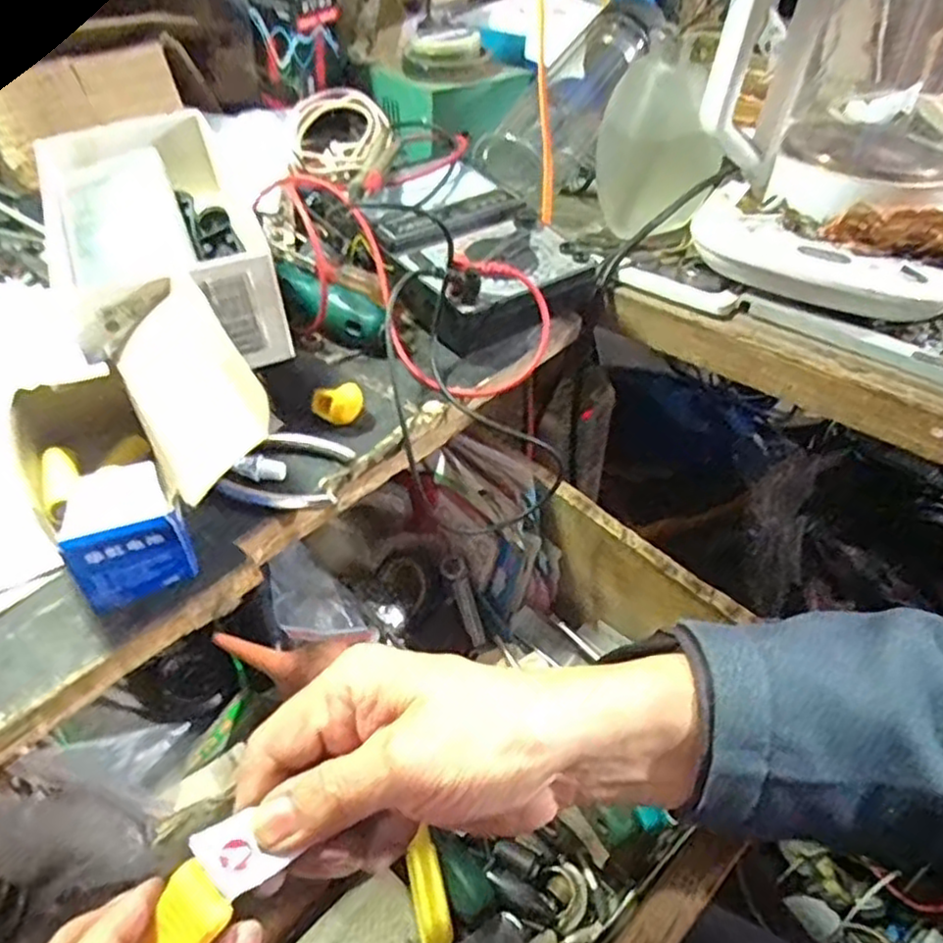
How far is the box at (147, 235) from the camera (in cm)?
40.8
